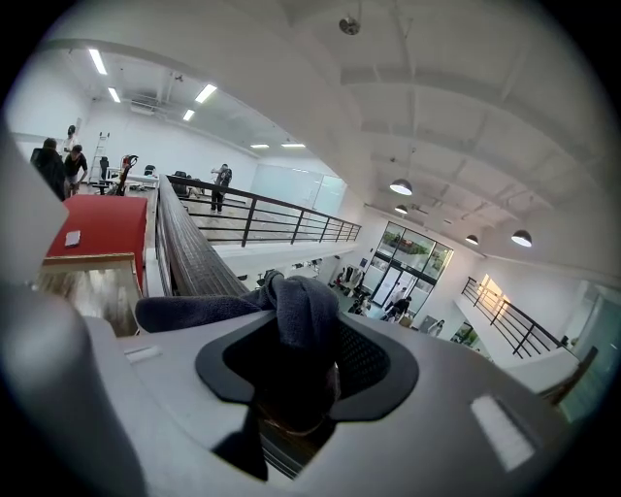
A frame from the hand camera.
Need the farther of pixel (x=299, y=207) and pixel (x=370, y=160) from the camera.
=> Pixel (x=370, y=160).
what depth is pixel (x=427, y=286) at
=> 573 cm.
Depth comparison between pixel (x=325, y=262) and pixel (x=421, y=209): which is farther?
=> Pixel (x=325, y=262).
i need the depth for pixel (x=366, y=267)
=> 711 cm.
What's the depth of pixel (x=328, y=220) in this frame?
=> 406 cm.
